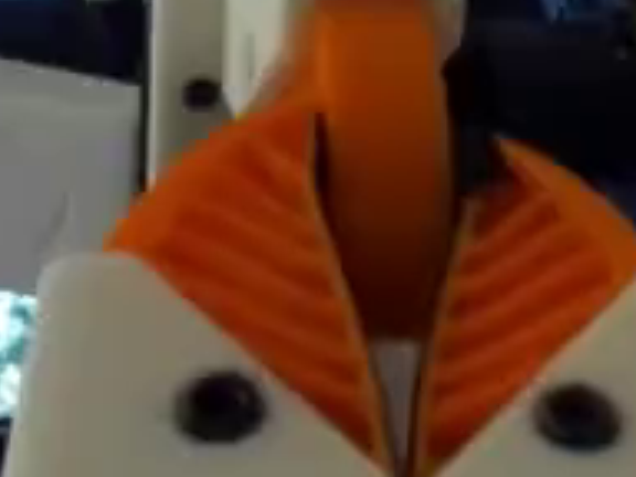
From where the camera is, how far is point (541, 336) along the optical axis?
16.2cm

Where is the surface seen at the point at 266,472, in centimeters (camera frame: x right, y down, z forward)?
(-0.5, 2.5, 13.7)

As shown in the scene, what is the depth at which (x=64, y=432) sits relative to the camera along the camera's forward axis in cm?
14.2

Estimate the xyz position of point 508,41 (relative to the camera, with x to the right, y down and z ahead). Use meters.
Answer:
(0.070, -0.072, 0.438)

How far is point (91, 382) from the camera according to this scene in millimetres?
148

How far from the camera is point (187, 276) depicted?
0.168 m

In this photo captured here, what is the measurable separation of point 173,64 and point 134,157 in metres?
0.036

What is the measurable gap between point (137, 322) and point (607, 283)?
63 millimetres

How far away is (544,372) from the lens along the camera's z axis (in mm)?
153

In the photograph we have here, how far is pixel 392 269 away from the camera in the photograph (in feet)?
0.602

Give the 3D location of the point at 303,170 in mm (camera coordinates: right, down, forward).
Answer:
(-2, -10, 178)

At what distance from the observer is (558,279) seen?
167 millimetres

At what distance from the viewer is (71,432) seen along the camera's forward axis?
142 mm

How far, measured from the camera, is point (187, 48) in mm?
255

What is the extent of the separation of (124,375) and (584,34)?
0.334 meters
